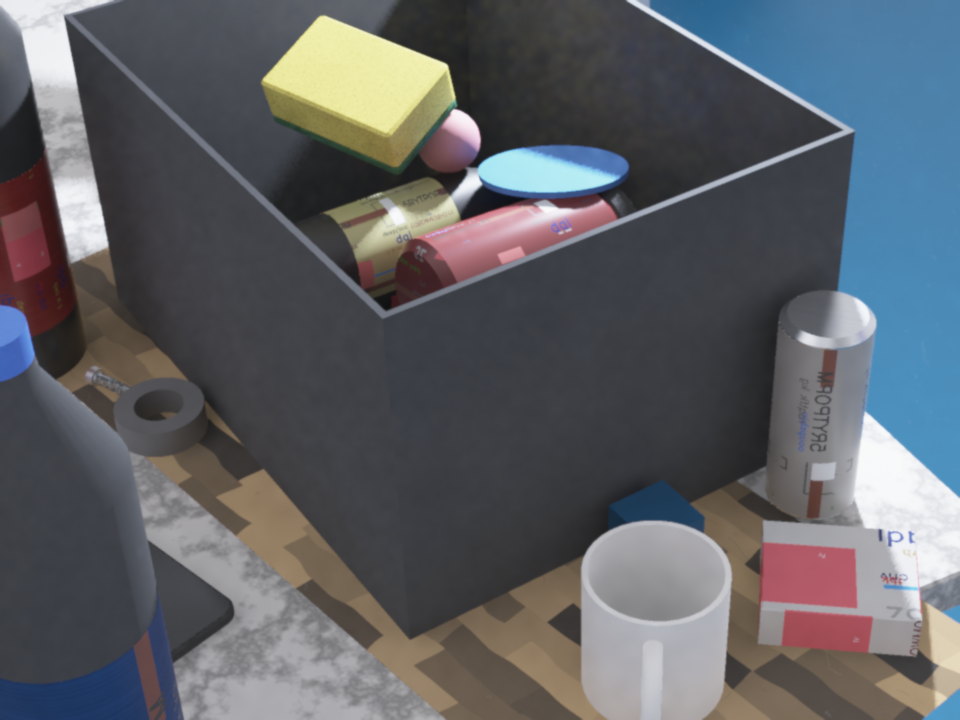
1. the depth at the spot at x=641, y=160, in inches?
45.5
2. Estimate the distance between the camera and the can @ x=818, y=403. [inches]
38.7
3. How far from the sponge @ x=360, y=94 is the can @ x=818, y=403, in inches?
13.0
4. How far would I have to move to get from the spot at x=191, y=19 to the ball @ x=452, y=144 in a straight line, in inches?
8.1
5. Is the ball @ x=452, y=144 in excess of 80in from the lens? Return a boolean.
false
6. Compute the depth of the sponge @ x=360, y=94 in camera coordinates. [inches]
42.1
